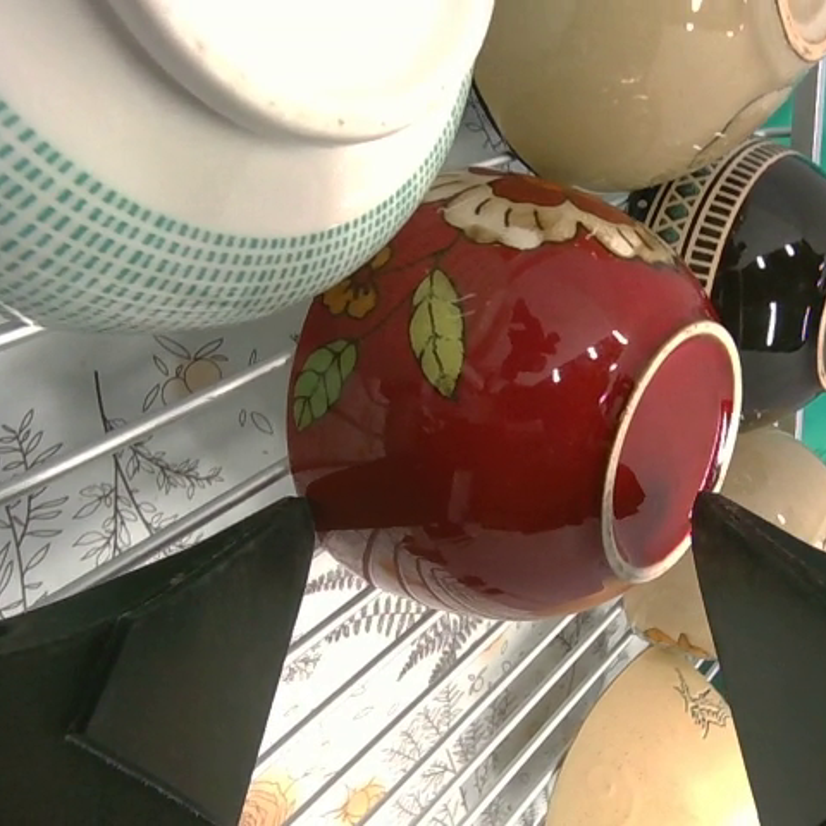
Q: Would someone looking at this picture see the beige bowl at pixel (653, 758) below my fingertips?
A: Yes.
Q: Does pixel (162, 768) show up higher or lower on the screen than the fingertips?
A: In the image, pixel (162, 768) appears lower than the fingertips.
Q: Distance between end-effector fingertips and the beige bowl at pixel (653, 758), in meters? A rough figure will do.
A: It's 0.17 meters.
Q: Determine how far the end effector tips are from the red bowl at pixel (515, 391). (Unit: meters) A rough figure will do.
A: It measures 0.04 meters.
